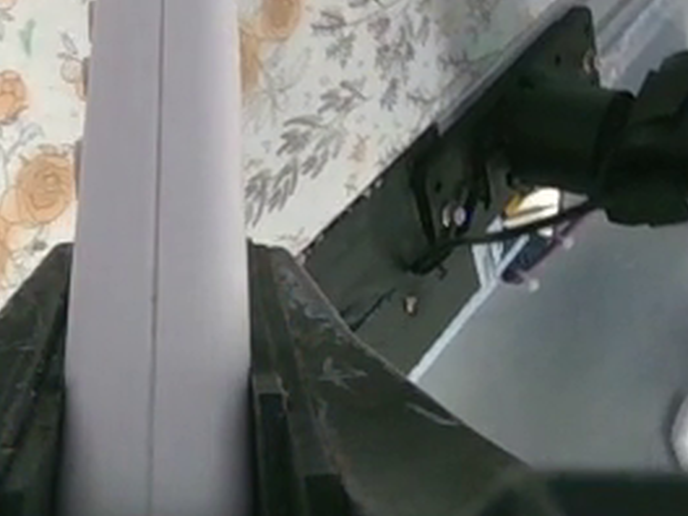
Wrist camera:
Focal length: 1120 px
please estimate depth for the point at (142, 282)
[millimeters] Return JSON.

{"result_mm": 102}

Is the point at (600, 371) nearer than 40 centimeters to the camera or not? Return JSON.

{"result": false}

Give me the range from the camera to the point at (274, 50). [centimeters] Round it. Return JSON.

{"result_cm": 49}

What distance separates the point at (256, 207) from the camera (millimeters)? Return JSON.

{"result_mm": 507}

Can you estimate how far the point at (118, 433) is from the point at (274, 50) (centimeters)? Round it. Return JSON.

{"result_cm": 41}

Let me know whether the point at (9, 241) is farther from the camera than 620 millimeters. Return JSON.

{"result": false}

